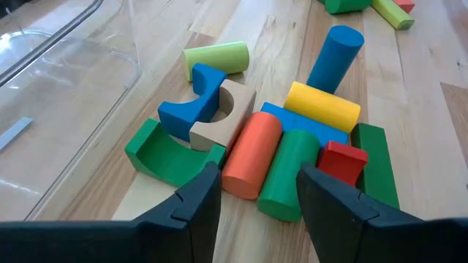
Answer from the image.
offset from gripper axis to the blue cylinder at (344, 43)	8 cm to the right; 6 cm up
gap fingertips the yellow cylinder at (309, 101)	12 cm
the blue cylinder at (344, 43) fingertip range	14 cm
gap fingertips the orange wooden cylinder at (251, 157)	5 cm
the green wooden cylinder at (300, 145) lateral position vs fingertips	3 cm to the right
